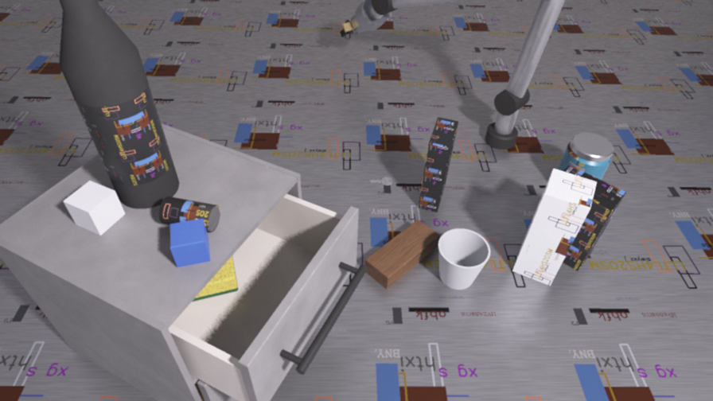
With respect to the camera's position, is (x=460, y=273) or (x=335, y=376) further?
(x=460, y=273)

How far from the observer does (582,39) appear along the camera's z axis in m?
1.55

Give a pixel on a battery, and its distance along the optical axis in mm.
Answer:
(188,212), 562 mm

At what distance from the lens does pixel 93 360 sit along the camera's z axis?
732mm

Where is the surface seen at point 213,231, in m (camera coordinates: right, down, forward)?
(-0.171, 0.038, 0.582)

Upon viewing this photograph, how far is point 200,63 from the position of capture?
137.8 cm

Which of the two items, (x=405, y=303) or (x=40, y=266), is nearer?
(x=40, y=266)

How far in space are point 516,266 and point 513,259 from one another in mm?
32

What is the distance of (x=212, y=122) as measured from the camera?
1.18 metres

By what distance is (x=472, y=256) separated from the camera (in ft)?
2.84

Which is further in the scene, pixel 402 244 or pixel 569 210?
pixel 402 244

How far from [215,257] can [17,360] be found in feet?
1.43

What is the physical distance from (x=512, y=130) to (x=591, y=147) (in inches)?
8.37

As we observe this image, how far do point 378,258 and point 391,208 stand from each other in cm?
16.4

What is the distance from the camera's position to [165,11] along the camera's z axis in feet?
5.28

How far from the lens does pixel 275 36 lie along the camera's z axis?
1503 mm

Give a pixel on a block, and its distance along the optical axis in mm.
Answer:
[95, 208], 552 mm

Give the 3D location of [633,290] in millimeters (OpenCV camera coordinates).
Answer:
(490, 160, 860)

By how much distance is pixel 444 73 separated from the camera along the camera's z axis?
1.37 meters

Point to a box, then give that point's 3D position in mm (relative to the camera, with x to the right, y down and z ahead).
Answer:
(555,225), at (316, 40, 774)
